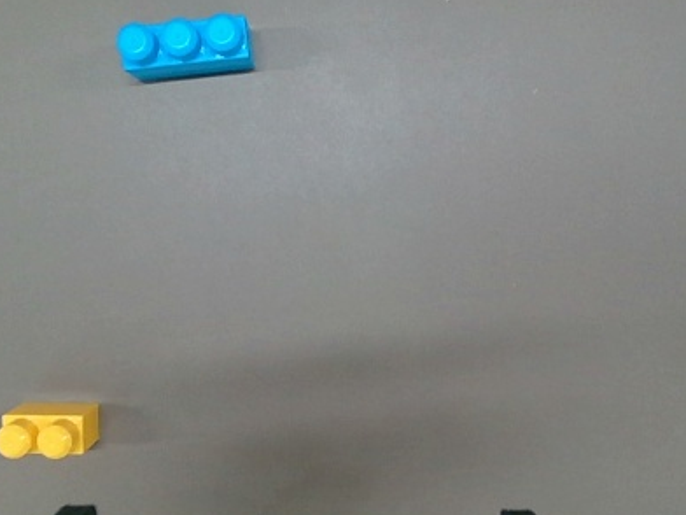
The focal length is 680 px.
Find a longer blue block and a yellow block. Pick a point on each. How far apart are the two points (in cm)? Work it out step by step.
Longer blue block: pixel (177, 48), depth ≈ 48.9 cm
Yellow block: pixel (53, 430), depth ≈ 50.8 cm
Difference in the image plane ≈ 29.7 cm
Depth difference = 50.8 - 48.9 = 1.9 cm
Straight-line distance = √(difference in the image plane² + depth difference²) = √(29.7² + 1.9²) = 29.8 cm
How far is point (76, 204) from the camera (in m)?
0.545
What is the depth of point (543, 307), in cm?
56.1
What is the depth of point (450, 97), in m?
0.546
